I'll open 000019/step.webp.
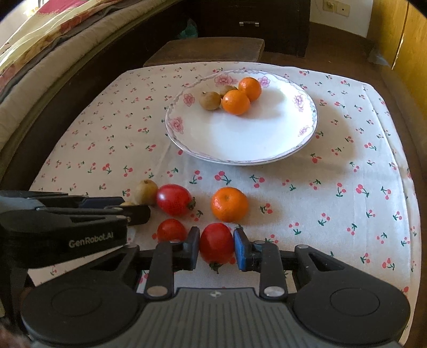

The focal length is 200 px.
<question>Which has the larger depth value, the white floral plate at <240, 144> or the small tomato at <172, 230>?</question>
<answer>the white floral plate</answer>
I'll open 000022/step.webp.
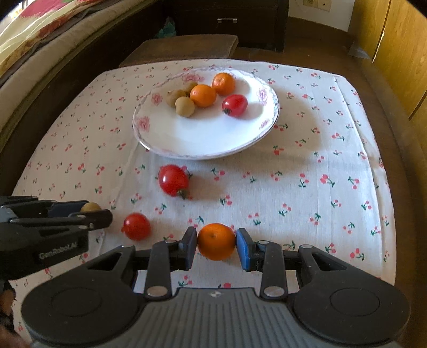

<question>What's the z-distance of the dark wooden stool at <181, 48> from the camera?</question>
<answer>39 cm</answer>
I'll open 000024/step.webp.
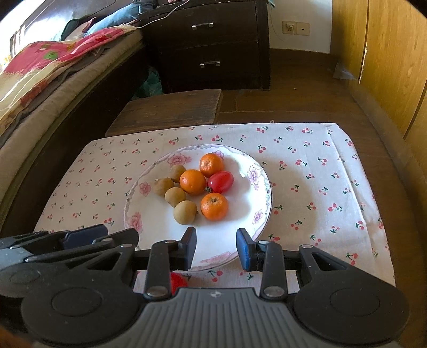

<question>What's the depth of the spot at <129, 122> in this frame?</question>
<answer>44 cm</answer>
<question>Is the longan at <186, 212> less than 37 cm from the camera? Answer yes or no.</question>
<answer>yes</answer>
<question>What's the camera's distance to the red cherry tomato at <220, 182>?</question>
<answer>25 cm</answer>
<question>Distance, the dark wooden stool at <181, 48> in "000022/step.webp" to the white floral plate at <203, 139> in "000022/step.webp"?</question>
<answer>32 cm</answer>
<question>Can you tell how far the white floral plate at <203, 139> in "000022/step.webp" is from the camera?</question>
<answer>24 cm</answer>
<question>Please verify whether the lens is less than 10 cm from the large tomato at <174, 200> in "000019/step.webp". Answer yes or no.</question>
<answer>no</answer>
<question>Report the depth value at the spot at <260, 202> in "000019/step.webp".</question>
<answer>19 cm</answer>
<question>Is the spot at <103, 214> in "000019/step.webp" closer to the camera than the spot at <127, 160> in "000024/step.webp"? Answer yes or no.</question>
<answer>yes</answer>
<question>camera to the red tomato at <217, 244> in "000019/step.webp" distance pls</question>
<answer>12 cm</answer>
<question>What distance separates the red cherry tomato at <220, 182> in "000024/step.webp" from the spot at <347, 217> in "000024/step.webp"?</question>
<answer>17 cm</answer>
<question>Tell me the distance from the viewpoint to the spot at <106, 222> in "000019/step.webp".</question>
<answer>11 cm</answer>
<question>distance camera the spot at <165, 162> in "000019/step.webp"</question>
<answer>24 cm</answer>
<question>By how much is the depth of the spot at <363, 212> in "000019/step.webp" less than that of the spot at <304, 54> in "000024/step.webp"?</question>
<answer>80 cm</answer>
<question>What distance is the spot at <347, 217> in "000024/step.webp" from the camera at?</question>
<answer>21 cm</answer>
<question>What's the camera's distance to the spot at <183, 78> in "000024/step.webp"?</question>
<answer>87 cm</answer>
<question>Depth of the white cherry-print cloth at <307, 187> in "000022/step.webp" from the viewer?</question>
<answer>20 cm</answer>
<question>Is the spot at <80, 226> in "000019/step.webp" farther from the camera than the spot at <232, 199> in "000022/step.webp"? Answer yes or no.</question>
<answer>no</answer>
